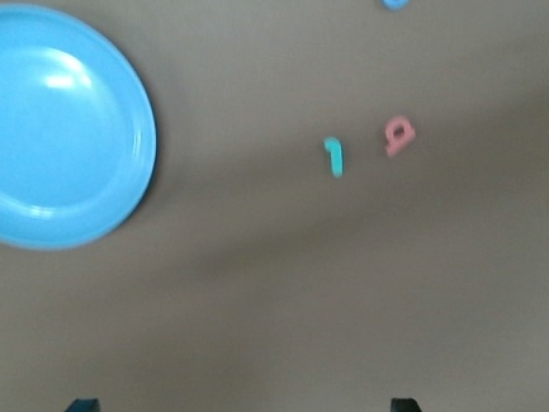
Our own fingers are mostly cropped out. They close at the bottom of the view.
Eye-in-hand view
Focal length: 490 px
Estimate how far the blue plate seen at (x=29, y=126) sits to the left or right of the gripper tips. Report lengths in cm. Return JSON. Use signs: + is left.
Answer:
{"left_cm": 20.2}
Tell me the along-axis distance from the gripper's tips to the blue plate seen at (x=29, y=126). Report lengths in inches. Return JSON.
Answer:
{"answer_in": 10.4}
